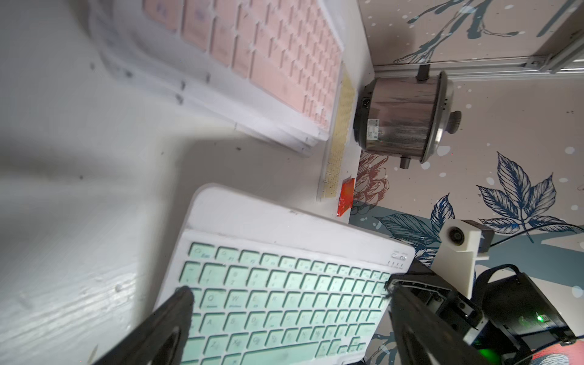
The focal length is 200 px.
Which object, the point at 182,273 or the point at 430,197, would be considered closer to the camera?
the point at 182,273

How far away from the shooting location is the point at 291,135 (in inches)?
8.93

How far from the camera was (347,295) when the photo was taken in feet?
0.683

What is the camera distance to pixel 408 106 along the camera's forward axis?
46.1 centimetres

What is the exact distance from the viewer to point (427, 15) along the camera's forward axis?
46.6cm

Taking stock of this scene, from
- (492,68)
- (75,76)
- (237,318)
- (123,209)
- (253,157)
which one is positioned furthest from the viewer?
(492,68)

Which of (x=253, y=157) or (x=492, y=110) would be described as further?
(x=492, y=110)

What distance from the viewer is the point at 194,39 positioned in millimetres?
97

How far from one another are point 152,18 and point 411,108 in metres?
0.505

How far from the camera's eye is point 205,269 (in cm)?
12.8

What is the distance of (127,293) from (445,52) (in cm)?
80.1

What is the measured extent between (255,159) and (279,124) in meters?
0.040

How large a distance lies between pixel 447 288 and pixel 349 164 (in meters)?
0.369

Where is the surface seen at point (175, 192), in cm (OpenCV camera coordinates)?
(-7.6, 0.9, 13.6)

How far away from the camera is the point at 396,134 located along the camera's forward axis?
48.4 cm

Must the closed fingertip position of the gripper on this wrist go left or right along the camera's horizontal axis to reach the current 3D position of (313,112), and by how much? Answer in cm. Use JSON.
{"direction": "right", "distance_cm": 2.5}

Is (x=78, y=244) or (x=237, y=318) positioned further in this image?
(x=237, y=318)

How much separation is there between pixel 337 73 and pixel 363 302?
0.852ft

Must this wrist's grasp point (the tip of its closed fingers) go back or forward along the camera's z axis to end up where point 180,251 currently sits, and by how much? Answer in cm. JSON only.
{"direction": "forward", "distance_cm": 2.2}

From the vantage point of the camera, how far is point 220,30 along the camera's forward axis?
10.8 centimetres

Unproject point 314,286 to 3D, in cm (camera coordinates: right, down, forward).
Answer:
(2.1, 8.9, 18.1)

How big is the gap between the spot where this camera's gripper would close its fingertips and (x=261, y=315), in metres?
0.085

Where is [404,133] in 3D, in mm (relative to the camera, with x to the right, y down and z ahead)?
(264, -97, 473)

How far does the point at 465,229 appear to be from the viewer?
0.247 metres

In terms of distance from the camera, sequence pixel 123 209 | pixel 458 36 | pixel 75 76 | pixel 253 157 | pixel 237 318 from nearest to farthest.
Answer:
pixel 75 76
pixel 123 209
pixel 237 318
pixel 253 157
pixel 458 36

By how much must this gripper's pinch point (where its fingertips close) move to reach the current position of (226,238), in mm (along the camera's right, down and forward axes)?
(-41, -15, 34)

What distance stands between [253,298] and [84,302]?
3.72 inches
